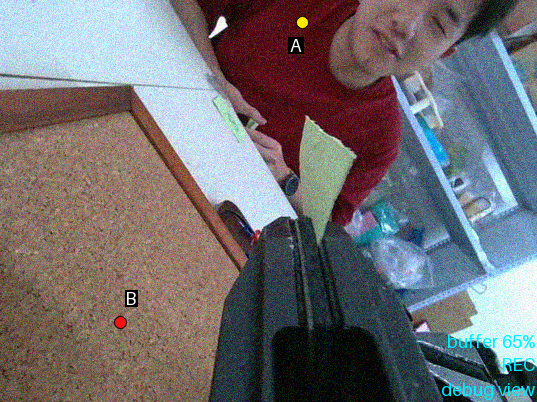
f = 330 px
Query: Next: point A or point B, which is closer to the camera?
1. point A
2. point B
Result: 2. point B
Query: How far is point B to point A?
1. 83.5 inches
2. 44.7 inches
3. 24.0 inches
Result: 3. 24.0 inches
